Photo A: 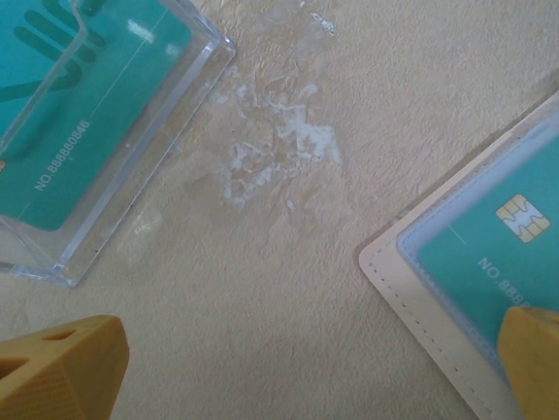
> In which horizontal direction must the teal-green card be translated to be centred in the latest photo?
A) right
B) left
A) right
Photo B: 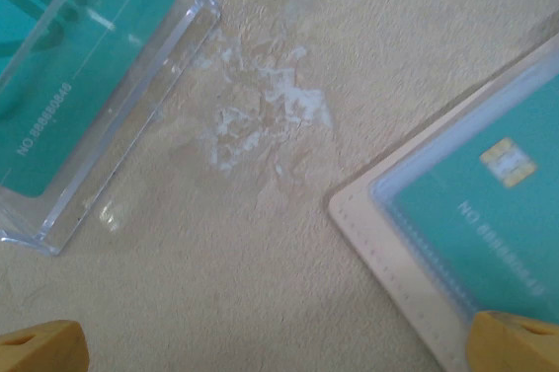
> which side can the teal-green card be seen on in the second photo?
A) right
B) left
A) right
